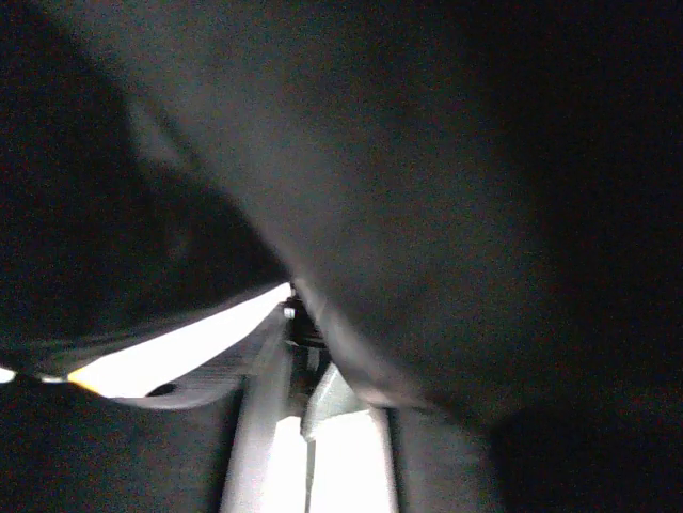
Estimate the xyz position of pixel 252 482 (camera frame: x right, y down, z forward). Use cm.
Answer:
(-2.0, 4.9, 9.2)

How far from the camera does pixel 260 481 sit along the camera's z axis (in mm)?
101

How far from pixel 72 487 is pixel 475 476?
37 mm

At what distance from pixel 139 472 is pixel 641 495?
0.166 feet

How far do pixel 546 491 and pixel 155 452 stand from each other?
0.045 meters

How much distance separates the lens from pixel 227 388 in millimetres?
76

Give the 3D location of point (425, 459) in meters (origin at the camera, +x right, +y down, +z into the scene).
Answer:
(0.011, 0.026, 0.055)

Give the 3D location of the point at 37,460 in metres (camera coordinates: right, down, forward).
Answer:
(-0.025, 0.016, 0.034)

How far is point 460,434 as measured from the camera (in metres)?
0.044

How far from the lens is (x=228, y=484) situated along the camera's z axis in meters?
0.074

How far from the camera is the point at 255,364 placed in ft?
0.311

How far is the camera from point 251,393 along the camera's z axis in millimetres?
90

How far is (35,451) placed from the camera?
0.033 metres

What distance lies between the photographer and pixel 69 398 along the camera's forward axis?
0.037 m

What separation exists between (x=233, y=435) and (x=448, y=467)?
0.146 ft

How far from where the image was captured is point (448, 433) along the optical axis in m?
0.047
